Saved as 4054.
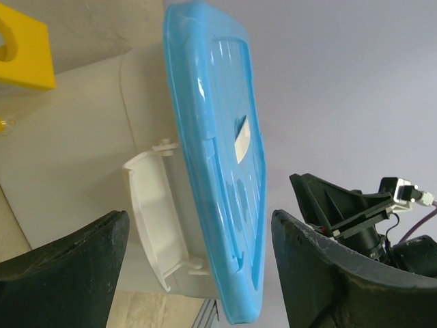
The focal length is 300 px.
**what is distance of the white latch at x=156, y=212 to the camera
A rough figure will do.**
18 cm.

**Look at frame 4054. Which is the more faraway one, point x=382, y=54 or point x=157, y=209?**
Point x=382, y=54.

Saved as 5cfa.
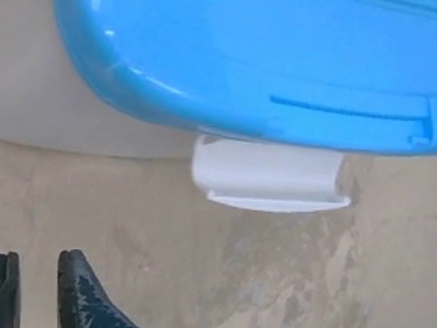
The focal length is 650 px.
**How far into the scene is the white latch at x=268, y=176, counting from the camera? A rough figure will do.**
28 cm.

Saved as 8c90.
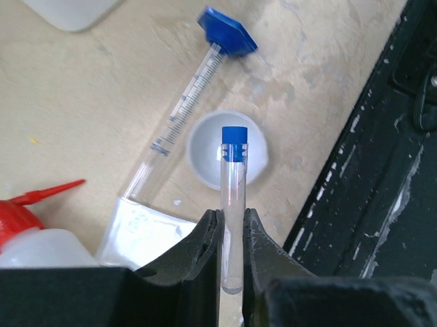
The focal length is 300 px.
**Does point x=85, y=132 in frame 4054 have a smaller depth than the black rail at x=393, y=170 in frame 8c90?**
Yes.

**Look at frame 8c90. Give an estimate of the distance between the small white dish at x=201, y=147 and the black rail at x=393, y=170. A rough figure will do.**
16 cm.

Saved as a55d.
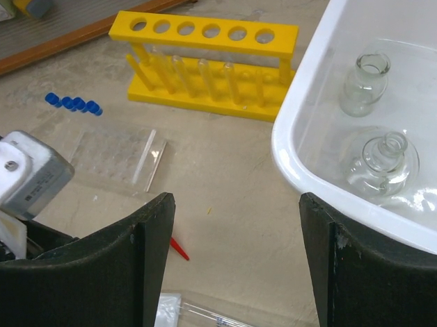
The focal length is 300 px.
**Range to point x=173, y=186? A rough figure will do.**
39 cm.

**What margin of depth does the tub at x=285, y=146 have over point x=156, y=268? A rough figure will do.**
7 cm.

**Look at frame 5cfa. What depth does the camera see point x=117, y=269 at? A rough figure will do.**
40 cm.

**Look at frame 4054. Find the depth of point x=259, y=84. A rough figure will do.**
66 cm.

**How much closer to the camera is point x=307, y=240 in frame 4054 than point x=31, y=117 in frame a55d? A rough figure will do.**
37 cm.

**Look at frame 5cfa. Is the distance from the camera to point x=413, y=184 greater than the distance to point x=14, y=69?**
Yes.

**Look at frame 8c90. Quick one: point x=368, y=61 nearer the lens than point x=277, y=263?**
No.

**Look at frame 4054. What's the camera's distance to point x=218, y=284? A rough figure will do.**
19 cm.

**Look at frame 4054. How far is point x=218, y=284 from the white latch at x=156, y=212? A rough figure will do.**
6 cm.

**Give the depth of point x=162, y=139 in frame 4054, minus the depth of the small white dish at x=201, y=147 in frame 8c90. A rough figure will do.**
-8 cm.

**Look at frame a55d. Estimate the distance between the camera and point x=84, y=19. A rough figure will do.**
53 cm.

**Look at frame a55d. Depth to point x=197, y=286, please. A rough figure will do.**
34 cm.

